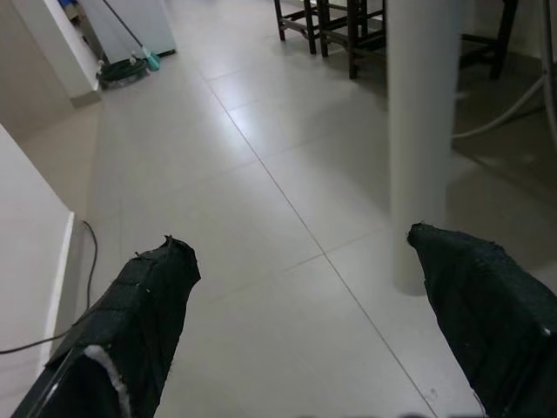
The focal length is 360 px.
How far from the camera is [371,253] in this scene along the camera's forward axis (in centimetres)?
94.1

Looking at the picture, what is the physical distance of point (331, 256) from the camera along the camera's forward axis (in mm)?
960

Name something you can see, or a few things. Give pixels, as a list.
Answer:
- white leg (423, 131)

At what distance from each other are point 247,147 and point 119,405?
1.41m

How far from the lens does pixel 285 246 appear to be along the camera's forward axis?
1.02 meters

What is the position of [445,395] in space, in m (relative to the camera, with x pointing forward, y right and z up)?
(0.669, 0.302, -0.343)

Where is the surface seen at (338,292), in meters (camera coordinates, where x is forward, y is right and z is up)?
(0.878, 0.133, -0.196)

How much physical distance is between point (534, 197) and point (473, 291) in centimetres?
109.2

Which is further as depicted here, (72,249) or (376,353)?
(72,249)

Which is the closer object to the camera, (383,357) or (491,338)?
(491,338)

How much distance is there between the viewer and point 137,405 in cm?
7.0

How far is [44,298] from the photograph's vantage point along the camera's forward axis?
91.8 cm

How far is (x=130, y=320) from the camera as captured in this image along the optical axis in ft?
0.21

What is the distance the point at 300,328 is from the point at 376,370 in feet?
0.62

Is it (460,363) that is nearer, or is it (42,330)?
(460,363)

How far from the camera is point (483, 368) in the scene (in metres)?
0.07

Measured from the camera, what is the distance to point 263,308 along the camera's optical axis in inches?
34.82

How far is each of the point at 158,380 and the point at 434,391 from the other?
0.74 m
